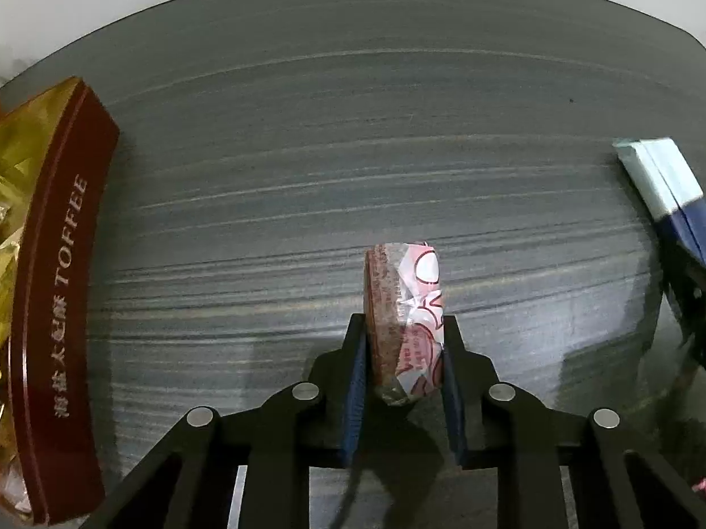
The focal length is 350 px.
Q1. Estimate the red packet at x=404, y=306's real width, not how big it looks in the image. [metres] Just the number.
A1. 0.022

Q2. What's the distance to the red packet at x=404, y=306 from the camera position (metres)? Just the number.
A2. 0.097

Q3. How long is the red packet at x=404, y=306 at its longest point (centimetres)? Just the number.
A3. 4.7

